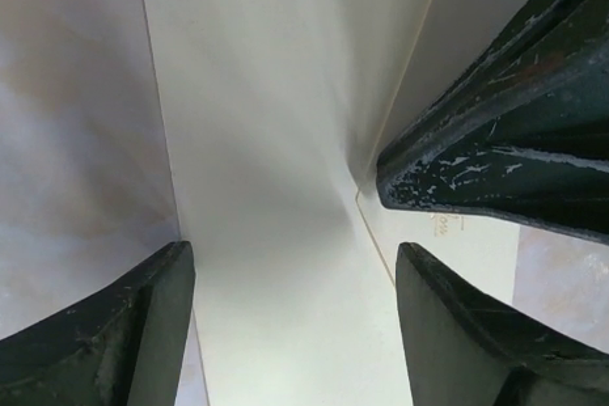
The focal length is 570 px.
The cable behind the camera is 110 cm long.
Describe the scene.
A close-up view shows pale, cream-coloured flat panels lying over a mottled, marble-like surface. A scuffed dark green or black object juts in from the right, and two dark gripper fingers show at the bottom corners.
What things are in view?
Cream panels, a scuffed dark object, gripper fingers, a mottled surface
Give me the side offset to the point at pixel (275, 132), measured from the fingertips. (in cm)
0.4 cm to the left
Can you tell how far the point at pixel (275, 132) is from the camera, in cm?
approximately 14.7 cm
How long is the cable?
The cable is 110 cm long.
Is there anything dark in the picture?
Yes, there is.
